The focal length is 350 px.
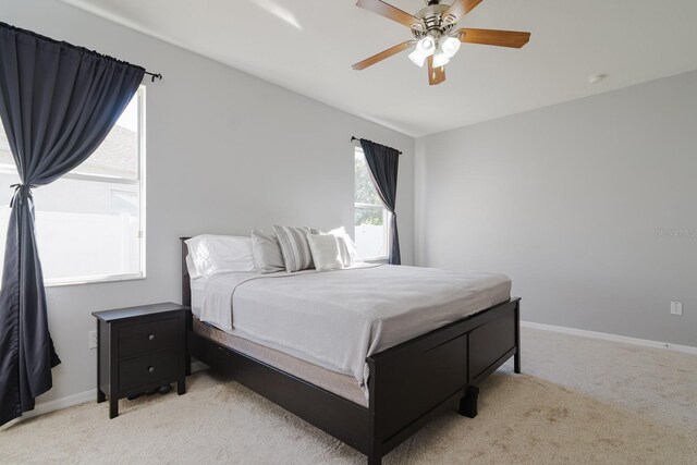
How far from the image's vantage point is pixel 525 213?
4.34 m

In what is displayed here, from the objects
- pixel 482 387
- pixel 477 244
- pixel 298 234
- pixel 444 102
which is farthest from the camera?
pixel 477 244

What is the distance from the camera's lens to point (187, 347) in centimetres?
267

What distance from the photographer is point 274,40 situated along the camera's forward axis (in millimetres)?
2729

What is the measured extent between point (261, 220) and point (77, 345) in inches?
67.2

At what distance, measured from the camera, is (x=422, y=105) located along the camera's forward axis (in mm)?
4117

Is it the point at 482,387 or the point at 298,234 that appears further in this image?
the point at 298,234

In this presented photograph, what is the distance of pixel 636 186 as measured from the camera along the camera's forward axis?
359 centimetres

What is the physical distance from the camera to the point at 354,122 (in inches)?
176

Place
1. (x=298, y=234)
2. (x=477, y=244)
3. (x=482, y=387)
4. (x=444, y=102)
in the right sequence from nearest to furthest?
(x=482, y=387) → (x=298, y=234) → (x=444, y=102) → (x=477, y=244)

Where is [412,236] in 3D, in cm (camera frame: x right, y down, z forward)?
(101, 7, 548)

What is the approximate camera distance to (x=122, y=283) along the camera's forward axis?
8.30 feet

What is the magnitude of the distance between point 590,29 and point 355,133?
102 inches

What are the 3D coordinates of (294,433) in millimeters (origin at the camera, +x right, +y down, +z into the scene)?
(-298, 1114, 1917)

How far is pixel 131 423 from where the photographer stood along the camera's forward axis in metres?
2.03

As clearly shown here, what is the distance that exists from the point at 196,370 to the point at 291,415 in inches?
44.9

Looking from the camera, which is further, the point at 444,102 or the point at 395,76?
the point at 444,102

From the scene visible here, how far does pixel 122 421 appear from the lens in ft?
6.72

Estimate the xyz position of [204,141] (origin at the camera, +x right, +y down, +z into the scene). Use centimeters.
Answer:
(-124, -79, 298)

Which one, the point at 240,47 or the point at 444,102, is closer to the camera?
the point at 240,47

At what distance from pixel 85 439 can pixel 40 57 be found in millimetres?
2276

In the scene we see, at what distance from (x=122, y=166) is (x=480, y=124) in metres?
4.23

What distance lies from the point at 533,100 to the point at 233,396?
425 cm
